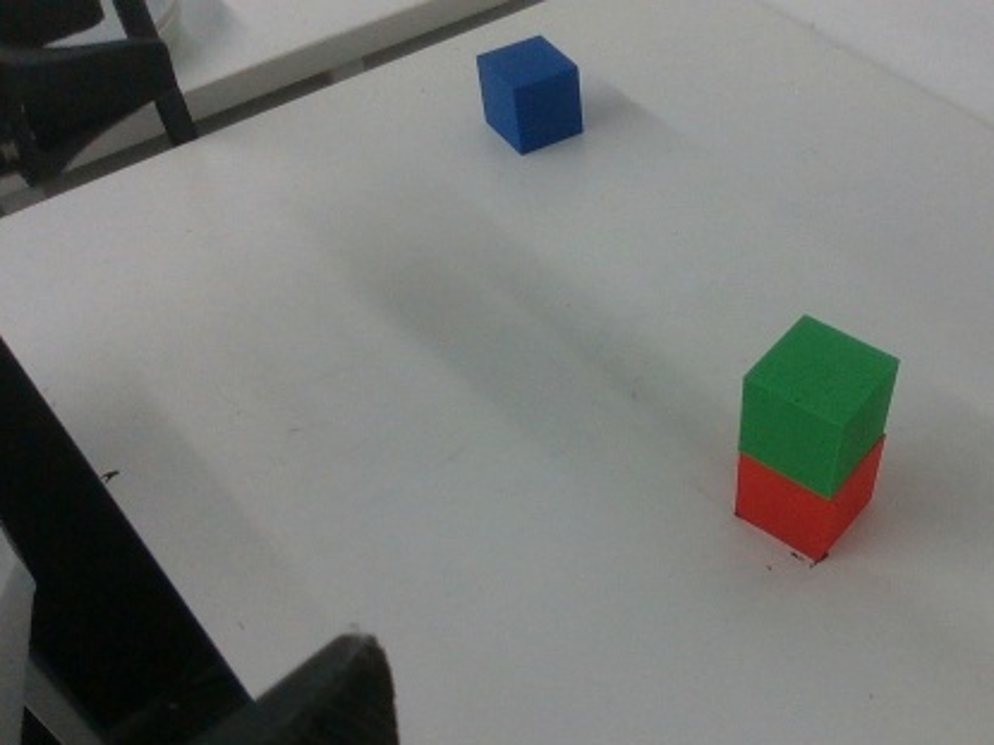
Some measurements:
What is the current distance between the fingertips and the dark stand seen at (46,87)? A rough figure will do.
0.39 m from the fingertips.
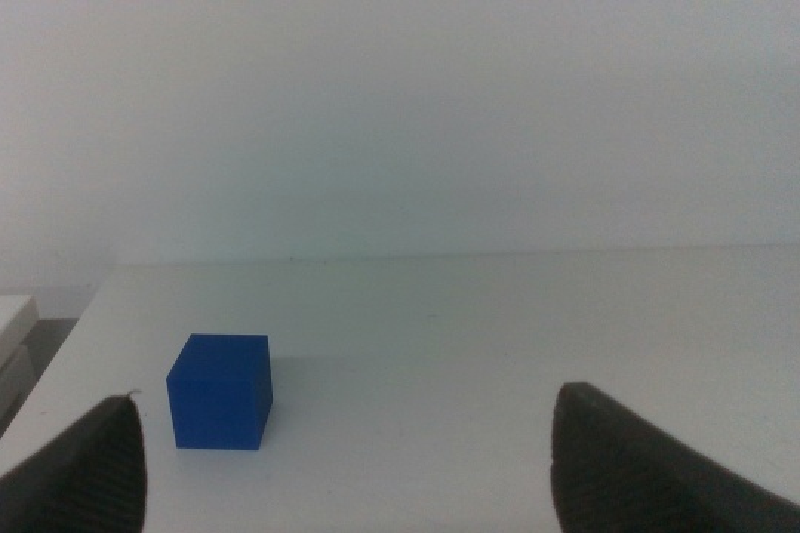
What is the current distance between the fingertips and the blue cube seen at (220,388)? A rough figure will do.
0.28 m from the fingertips.
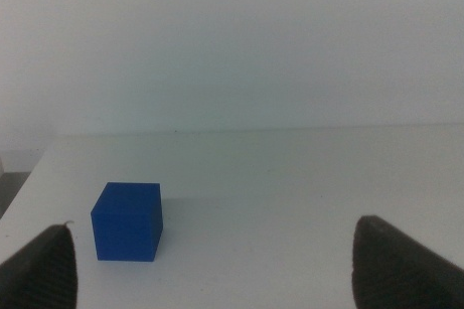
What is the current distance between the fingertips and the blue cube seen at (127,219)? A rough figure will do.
0.28 m from the fingertips.
